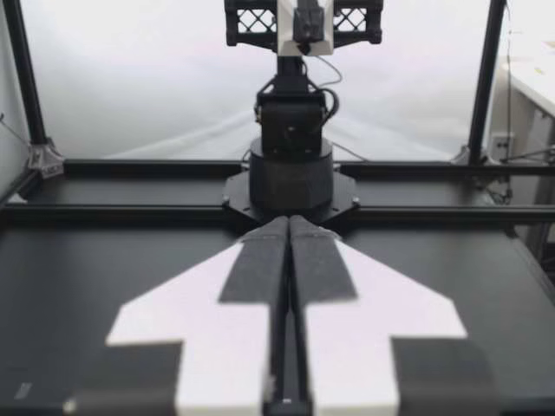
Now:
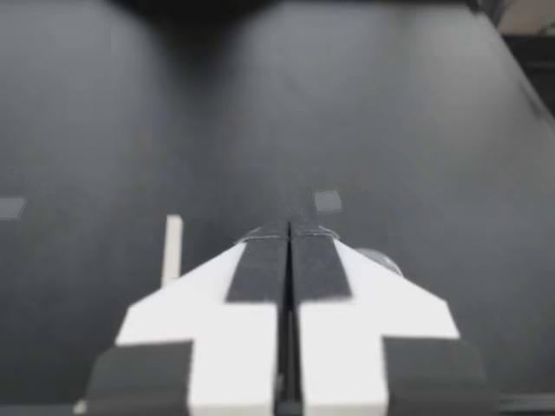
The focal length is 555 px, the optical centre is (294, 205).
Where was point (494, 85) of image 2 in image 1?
[530, 298]
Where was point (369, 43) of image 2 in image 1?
[428, 267]
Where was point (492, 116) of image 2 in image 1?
[530, 323]
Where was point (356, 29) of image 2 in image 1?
[417, 255]
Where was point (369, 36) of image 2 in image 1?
[428, 261]
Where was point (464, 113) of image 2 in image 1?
[506, 321]
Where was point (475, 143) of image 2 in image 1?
[516, 344]
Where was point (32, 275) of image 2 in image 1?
out of view
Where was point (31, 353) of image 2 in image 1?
out of view
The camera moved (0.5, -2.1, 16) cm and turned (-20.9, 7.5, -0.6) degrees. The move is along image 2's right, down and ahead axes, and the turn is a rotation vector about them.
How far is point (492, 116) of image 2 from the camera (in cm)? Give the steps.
In image 1: (530, 323)
Lens distortion: small
Without the rotation = (530, 323) rotated by (20.9, -7.5, 0.6) degrees = (446, 119)
Disparity in x = 446 - 492 = -46 px
Pixels from centre = 446 - 294 = 152 px
Depth = (focal length * move right - pixels from centre * move ahead) / disparity = (555 * 0.5 - 152 * 16) / (-46) = (277.5 - 2432) / (-46) = -2154.5 / (-46) = 46.8 cm
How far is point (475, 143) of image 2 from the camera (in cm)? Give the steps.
In image 1: (516, 344)
Lens distortion: small
Without the rotation = (516, 344) rotated by (20.9, -7.5, 0.6) degrees = (431, 139)
Disparity in x = 431 - 475 = -44 px
Pixels from centre = 431 - 294 = 137 px
Depth = (focal length * move right - pixels from centre * move ahead) / disparity = (555 * 0.5 - 137 * 16) / (-44) = (277.5 - 2192) / (-44) = -1914.5 / (-44) = 43.5 cm
